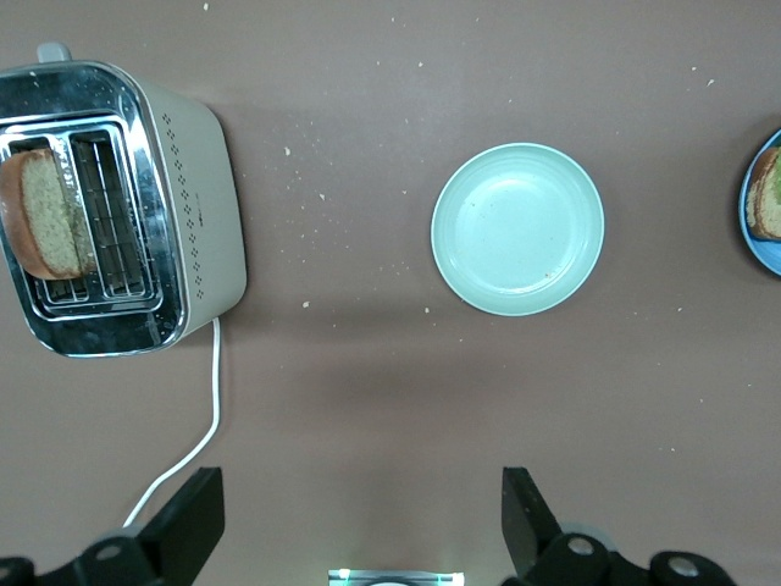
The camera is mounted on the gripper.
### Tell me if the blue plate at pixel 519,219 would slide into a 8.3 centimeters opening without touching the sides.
no

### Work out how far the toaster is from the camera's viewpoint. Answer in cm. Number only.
38.4

